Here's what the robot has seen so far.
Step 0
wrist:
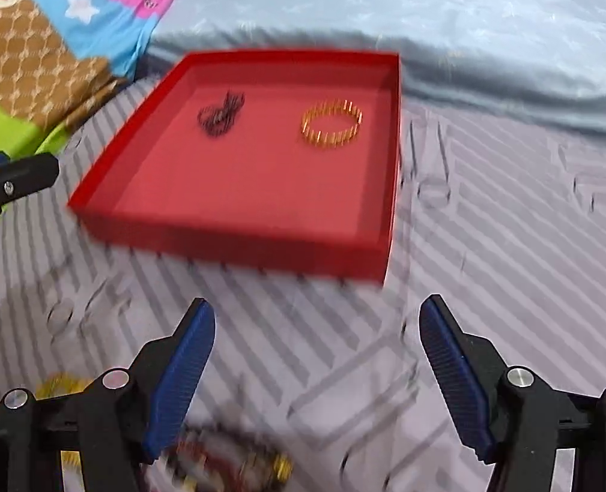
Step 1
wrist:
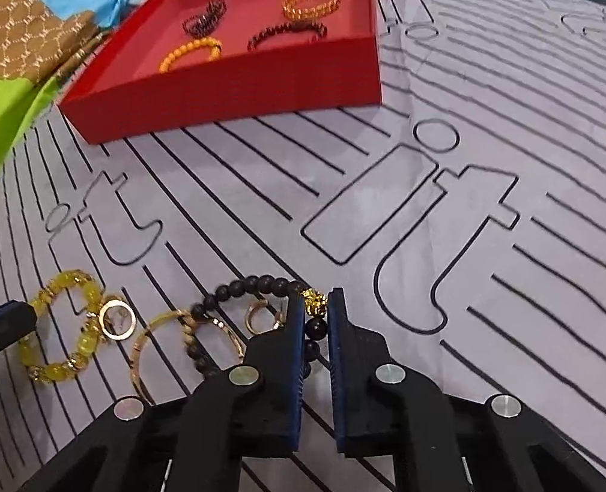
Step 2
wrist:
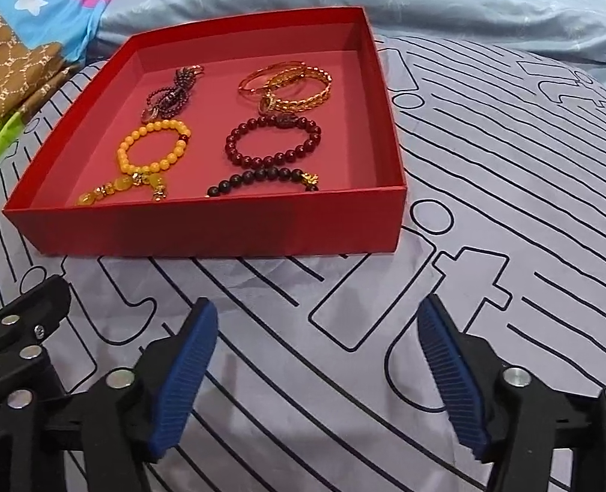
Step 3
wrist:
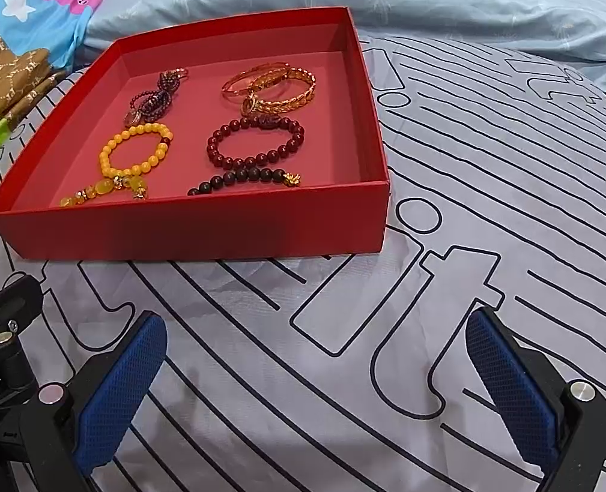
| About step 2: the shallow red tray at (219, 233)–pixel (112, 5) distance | 21 inches |
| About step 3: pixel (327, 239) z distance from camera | 7 inches |
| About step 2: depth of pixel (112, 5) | 17 inches |
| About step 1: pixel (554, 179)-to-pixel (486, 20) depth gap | 3 inches |
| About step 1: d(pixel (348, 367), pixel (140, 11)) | 15 inches |
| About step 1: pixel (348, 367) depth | 3 inches |
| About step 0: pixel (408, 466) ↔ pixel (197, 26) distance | 22 inches |
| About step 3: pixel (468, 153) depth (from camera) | 9 inches |
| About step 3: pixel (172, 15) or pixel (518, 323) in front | Pixel (518, 323) |
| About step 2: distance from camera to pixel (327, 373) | 6 inches |
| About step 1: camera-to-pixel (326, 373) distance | 6 inches |
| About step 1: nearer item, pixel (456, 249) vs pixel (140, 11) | Pixel (456, 249) |
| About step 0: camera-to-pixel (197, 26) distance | 18 inches |
